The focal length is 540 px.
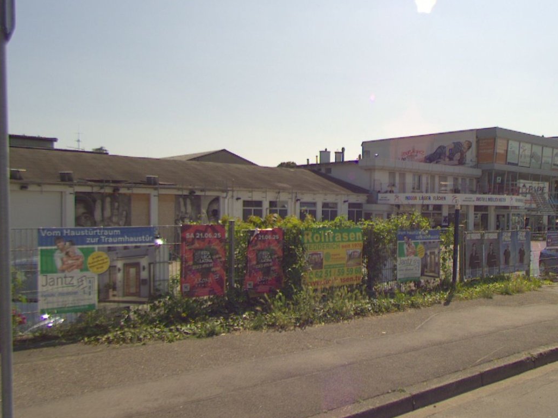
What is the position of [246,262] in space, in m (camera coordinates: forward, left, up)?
(7.06, 0.41, -0.67)

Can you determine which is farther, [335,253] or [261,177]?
[261,177]

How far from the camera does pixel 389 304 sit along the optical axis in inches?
295

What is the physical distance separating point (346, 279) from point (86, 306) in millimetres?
3725

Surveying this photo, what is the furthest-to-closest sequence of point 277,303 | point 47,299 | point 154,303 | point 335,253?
point 335,253, point 277,303, point 154,303, point 47,299

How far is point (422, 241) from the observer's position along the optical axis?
29.7 ft

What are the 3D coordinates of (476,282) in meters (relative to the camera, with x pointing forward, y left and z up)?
(9.62, -3.65, -1.30)

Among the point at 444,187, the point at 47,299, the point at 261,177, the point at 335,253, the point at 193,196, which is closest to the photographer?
the point at 47,299

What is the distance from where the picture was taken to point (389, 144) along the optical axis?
65.3 meters

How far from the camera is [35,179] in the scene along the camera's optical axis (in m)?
26.3

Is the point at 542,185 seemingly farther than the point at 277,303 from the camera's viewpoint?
Yes

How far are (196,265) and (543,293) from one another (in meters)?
6.45

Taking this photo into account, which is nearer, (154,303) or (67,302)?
(67,302)

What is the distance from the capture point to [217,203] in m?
29.0

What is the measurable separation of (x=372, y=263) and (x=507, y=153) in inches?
2053

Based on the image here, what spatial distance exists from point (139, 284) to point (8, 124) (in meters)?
3.12

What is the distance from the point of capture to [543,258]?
11670mm

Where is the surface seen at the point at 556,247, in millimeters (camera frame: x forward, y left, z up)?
(12004, -6494, -855)

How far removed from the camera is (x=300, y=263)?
7269 millimetres

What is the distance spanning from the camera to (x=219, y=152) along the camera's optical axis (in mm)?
72047

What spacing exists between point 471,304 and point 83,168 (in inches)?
1244

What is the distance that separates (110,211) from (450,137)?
4248 cm

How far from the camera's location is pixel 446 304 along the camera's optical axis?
26.1 ft
